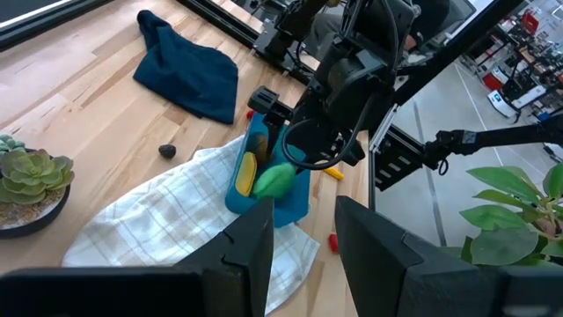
Point (144, 122) appears at a camera distance of 49.5 centimeters.
Of point (480, 210) and point (434, 96), the one sitting further away is point (434, 96).
The range from the camera to point (49, 165) is 30.9 centimeters.
Checking point (323, 211) against point (32, 103), the one with less depth is point (32, 103).
The camera's distance to point (133, 190) comes out to 40.9 centimeters.
The Euclidean distance from point (49, 165) to point (323, 211) measures 45.5 centimeters.
